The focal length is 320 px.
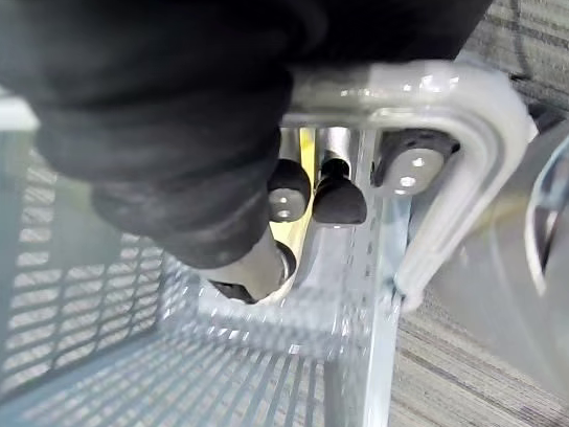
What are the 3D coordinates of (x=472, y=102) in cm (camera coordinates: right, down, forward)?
(3.9, -2.3, 6.9)

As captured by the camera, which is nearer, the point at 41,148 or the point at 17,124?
the point at 41,148

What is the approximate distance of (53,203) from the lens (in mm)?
257

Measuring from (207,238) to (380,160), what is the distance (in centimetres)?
5.1

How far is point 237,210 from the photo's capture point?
2.83 inches

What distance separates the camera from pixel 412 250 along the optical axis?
0.129 metres

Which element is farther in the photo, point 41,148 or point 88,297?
point 88,297

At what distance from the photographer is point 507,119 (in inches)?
2.81

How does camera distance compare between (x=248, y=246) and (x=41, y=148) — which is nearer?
(x=41, y=148)

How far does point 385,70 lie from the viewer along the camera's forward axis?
0.069m

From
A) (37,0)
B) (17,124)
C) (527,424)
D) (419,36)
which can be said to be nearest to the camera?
(37,0)

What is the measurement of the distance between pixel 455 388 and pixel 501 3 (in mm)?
664

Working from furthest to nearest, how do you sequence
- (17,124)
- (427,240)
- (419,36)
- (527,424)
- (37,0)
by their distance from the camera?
(527,424)
(427,240)
(17,124)
(419,36)
(37,0)

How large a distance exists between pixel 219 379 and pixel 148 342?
9.8 cm

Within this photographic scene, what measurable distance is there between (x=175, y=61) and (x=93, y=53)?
0.036 feet

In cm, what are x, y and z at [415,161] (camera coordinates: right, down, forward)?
(3.3, -1.3, 8.2)

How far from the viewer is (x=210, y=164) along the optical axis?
0.203ft

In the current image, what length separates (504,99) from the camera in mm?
68

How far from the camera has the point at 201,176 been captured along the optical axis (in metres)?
0.063

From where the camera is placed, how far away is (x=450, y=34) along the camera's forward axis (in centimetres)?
6.7

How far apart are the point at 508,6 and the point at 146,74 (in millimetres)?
698

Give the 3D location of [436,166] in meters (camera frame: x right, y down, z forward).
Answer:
(0.039, -0.012, 0.083)
